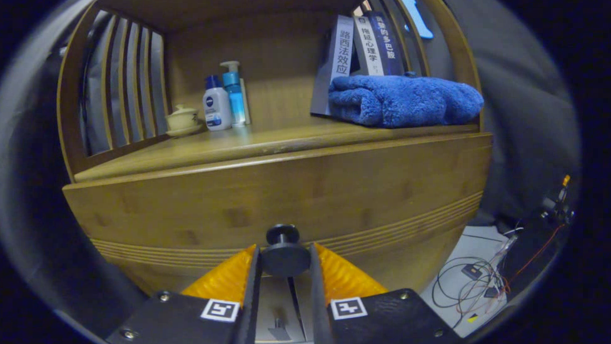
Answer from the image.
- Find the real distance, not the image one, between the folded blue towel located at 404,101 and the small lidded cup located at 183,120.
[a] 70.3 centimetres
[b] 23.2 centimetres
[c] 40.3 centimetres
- c
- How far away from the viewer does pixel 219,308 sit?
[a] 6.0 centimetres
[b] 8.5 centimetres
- a
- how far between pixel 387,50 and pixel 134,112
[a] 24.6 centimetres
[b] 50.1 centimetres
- b
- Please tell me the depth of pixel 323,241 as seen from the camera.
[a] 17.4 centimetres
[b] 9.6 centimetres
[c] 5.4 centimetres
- a
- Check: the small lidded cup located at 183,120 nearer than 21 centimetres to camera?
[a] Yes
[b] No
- b
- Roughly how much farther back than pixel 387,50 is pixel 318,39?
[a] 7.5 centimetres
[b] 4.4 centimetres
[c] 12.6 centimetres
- c
